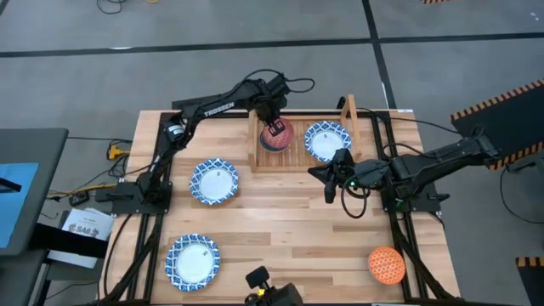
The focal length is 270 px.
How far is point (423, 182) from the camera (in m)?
0.853
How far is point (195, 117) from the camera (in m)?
0.739
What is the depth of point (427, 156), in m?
0.685
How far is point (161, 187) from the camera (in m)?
0.927
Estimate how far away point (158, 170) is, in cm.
85.6
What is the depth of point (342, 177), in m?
0.730
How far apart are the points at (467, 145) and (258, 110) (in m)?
0.583
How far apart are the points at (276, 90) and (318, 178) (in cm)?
30.1
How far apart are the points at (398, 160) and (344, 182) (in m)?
0.146
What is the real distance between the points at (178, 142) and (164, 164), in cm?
12.9
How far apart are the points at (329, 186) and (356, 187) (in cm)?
9.2
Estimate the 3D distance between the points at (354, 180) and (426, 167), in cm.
17.8
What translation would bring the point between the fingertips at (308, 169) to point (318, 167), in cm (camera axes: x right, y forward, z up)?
2.8, -1.2, 0.6
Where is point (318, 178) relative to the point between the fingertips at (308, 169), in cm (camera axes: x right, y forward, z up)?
2.6, -2.3, -2.3
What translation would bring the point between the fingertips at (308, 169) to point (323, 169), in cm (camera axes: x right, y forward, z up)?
4.3, -1.4, 0.1
